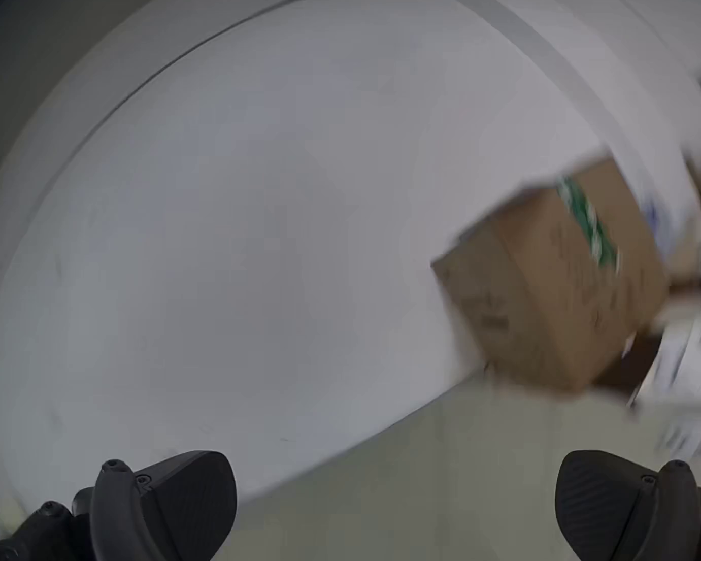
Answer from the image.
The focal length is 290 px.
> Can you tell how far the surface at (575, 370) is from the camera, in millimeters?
It's 516 mm away.
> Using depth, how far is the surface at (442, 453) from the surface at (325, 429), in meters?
About 0.577 m apart.
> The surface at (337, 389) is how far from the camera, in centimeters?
112.1 cm, roughly.
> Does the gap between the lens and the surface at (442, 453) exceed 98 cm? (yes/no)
no
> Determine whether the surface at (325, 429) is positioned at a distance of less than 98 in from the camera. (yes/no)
yes
